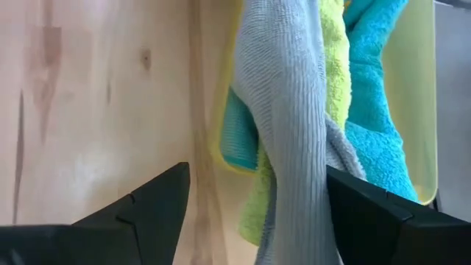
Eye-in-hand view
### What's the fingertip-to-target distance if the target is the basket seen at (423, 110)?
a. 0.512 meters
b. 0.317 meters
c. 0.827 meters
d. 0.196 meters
d. 0.196 meters

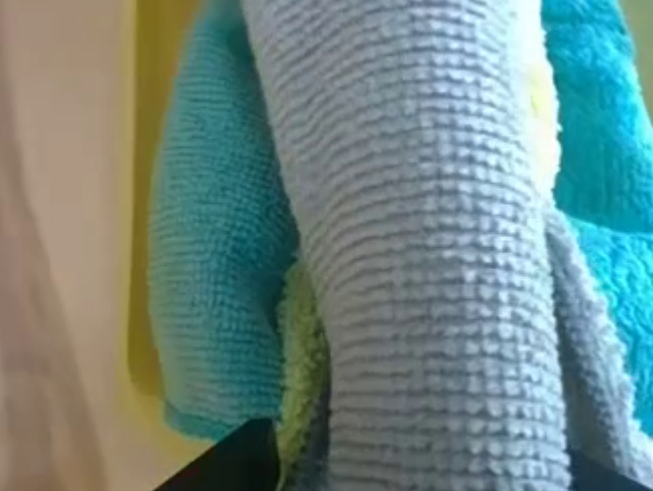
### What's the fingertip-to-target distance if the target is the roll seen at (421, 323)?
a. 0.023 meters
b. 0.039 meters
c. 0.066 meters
b. 0.039 meters

